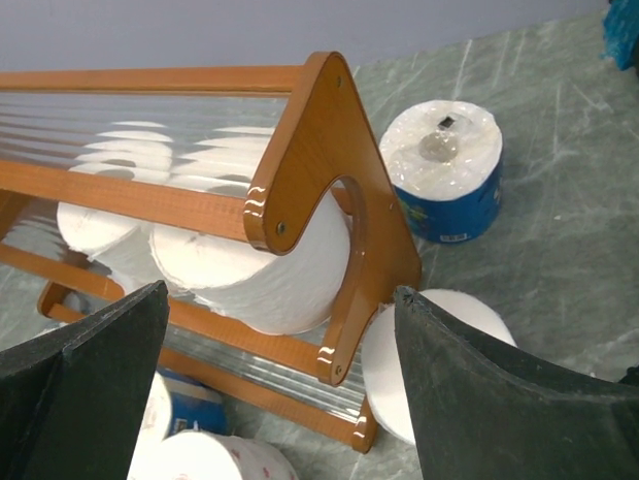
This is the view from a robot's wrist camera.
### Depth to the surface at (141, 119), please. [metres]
Somewhere near 0.297 metres.

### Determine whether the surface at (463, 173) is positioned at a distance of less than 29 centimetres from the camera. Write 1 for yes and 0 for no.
0

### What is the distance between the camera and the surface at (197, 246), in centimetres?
The surface at (197, 246) sits about 25.8 centimetres away.

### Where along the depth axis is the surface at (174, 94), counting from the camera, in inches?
The depth is 11.1 inches.

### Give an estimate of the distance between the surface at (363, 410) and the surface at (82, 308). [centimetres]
It's about 42.1 centimetres.

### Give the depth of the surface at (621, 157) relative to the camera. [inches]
The depth is 18.1 inches.

